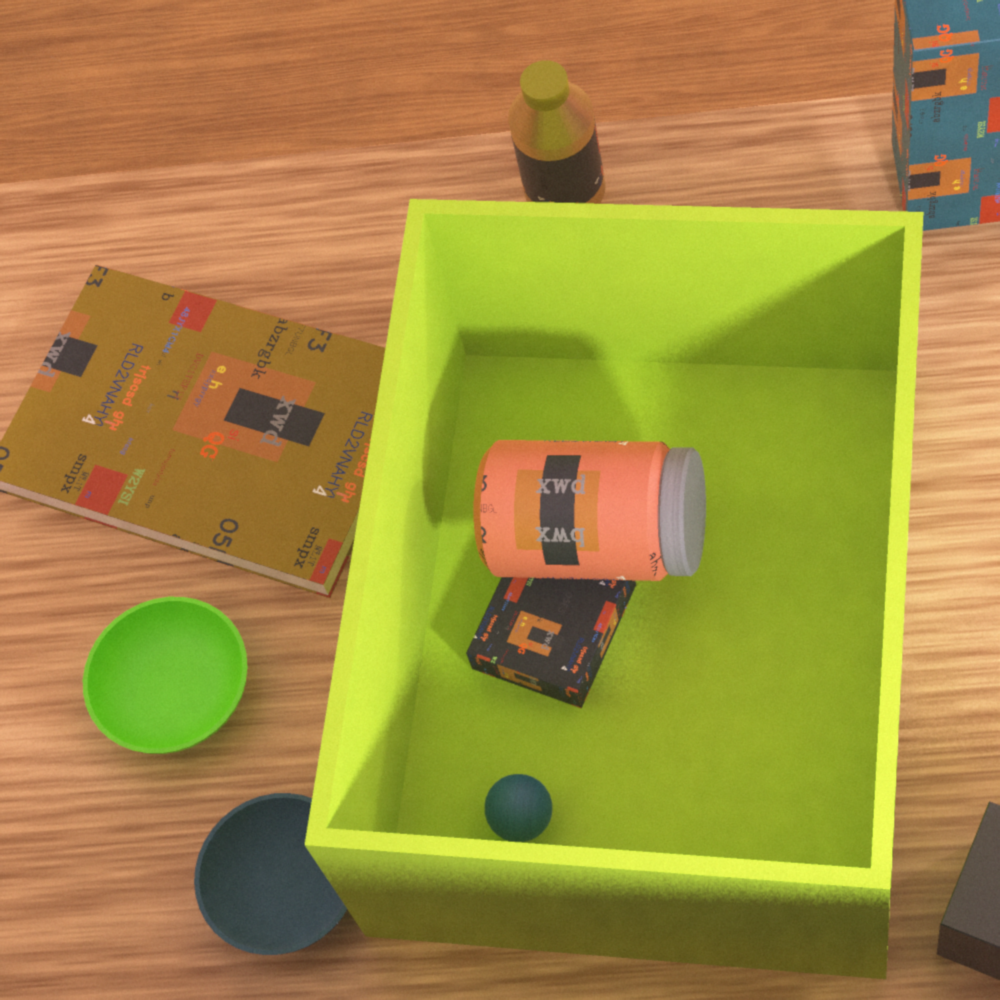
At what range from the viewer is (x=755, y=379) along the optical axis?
58.50 inches

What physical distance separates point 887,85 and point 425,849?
155.9 cm

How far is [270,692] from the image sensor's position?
1437 mm

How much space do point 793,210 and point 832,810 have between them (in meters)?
0.35

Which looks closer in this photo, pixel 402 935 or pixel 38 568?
pixel 402 935

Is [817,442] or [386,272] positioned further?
[386,272]

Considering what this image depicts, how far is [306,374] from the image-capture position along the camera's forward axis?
1.51 meters

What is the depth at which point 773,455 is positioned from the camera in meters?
1.46

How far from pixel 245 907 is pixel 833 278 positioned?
51.0 centimetres

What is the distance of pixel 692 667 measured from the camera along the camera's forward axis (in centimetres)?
140.3

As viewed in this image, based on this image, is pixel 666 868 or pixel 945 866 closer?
pixel 666 868

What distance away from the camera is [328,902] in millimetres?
1365

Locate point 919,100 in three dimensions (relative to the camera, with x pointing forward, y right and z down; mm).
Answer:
(1394, 251, -239)

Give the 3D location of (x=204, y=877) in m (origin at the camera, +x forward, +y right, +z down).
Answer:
(1.363, -0.173, 0.221)

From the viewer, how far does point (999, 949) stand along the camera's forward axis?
49.10 inches

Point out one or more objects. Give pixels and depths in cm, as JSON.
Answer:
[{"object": "ball", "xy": [518, 808], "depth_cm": 133.8}, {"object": "jar", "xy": [590, 509], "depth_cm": 133.0}]

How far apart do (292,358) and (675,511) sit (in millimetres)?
323

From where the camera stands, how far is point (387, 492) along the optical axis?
4.315 feet
